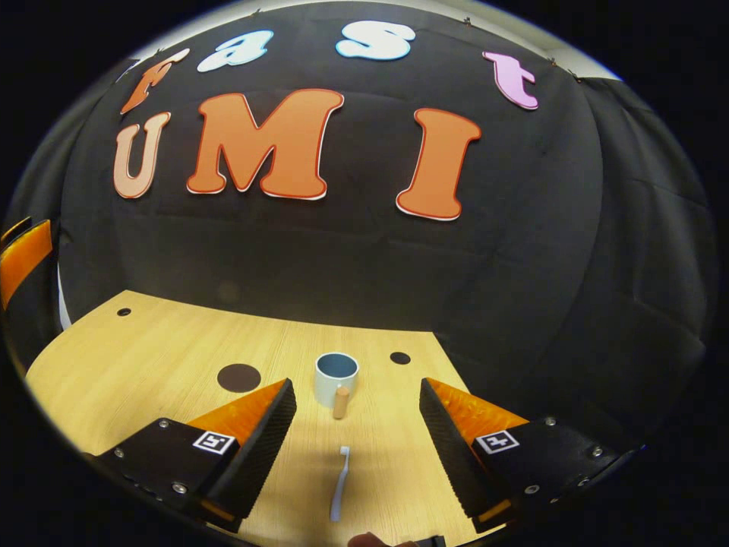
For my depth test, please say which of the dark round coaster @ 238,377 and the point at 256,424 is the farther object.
dark round coaster @ 238,377
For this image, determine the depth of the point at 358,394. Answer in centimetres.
42.9
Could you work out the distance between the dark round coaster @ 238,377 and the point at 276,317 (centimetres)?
26.6
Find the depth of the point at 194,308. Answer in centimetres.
60.5
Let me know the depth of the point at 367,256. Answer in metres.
0.575
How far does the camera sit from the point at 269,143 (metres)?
0.423
